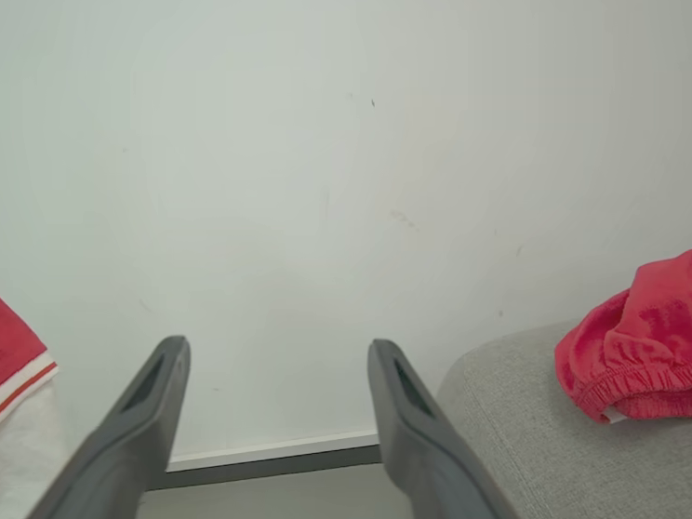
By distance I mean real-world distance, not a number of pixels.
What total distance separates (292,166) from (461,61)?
255 mm

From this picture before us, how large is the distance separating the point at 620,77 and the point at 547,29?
0.117m

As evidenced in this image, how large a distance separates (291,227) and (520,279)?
35.5cm

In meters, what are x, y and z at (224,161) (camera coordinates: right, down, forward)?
(-0.176, -0.140, 0.658)

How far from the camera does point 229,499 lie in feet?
2.480

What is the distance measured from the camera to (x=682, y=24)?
2.119 feet

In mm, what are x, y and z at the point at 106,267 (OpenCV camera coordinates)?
(-382, 10, 684)

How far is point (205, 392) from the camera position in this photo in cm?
74.8

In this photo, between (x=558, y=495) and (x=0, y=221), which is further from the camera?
(x=0, y=221)

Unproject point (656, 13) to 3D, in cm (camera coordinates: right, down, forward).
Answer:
(38.3, -30.4, 64.1)

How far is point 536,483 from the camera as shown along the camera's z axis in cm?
31.3

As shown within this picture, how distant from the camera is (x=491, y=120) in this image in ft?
2.180

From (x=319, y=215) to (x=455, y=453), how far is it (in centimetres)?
61.9

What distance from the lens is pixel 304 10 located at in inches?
24.38

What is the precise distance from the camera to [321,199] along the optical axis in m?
0.679

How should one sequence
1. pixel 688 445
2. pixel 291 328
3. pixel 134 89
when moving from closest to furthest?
pixel 688 445 < pixel 134 89 < pixel 291 328

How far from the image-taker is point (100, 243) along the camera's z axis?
26.55 inches

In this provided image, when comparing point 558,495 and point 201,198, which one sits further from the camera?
point 201,198

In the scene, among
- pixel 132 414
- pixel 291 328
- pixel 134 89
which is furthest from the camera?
pixel 291 328

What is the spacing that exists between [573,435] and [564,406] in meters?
0.031

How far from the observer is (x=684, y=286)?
324mm

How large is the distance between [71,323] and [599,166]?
840mm

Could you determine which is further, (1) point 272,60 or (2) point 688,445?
(1) point 272,60
